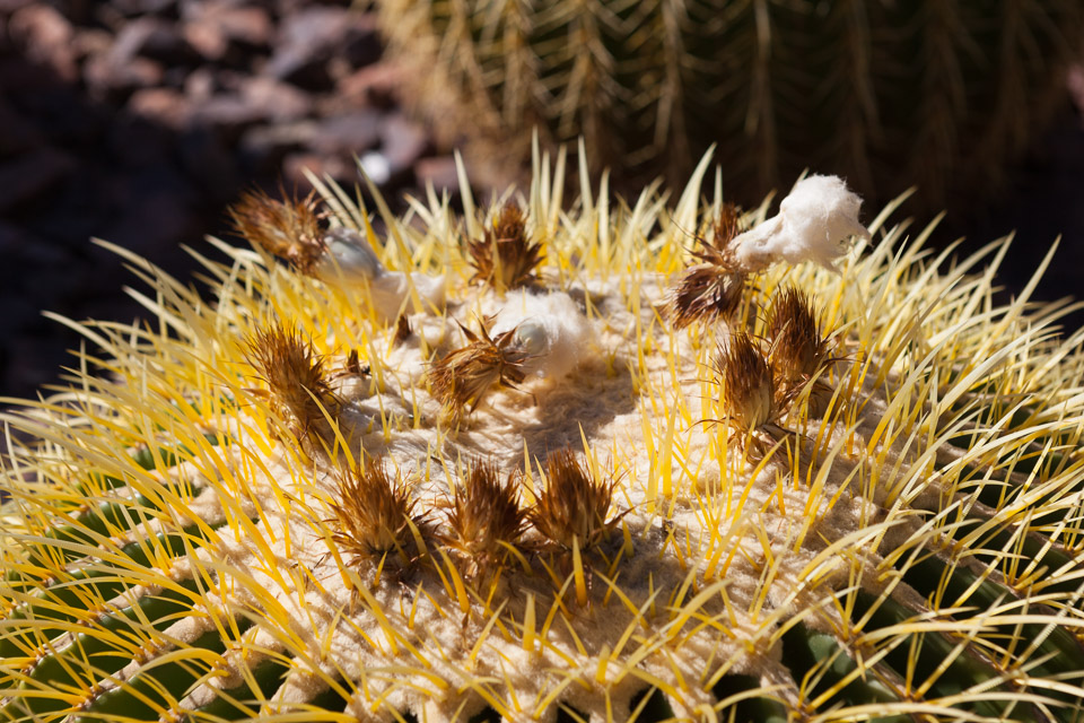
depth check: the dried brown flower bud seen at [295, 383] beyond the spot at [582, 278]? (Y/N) N
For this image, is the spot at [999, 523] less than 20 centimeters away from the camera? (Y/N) N
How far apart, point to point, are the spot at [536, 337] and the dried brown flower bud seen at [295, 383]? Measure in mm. 75 millimeters
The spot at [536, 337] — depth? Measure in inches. 17.6 inches
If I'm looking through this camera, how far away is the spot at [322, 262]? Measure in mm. 489 millimeters
